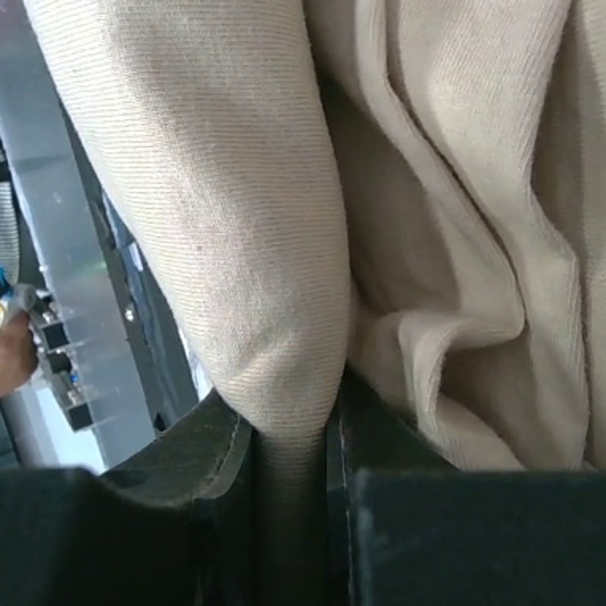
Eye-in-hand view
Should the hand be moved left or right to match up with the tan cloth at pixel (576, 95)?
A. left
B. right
B
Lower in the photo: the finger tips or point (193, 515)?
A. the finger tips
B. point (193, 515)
B
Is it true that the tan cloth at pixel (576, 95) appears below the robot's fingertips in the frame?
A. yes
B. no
B
